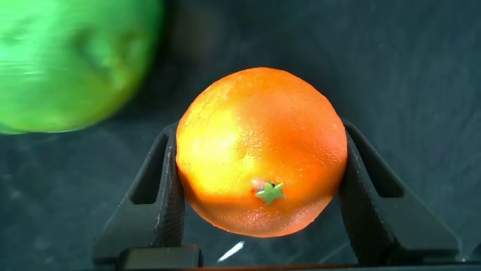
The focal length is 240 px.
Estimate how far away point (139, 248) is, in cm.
6.5
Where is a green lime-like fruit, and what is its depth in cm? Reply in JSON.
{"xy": [77, 44], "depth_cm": 7.9}
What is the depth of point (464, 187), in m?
0.23
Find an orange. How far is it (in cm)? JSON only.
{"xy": [261, 158], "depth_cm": 7.7}
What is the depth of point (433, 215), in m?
0.07
